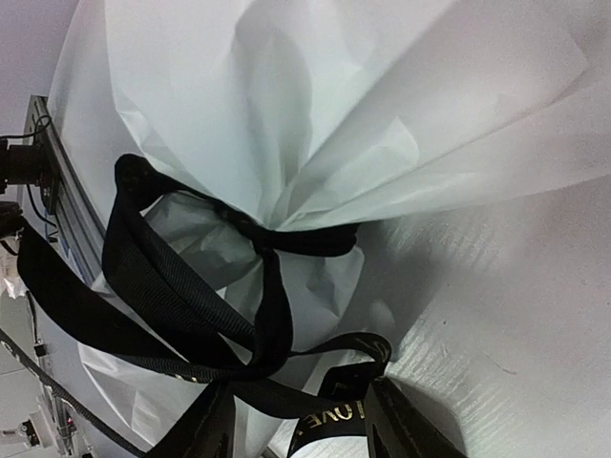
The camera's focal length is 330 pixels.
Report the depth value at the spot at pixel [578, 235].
approximately 9.0 centimeters

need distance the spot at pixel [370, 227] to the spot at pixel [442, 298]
approximately 4.3 centimeters

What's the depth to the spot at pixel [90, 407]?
approximately 39.8 centimeters

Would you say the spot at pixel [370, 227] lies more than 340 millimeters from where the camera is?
no

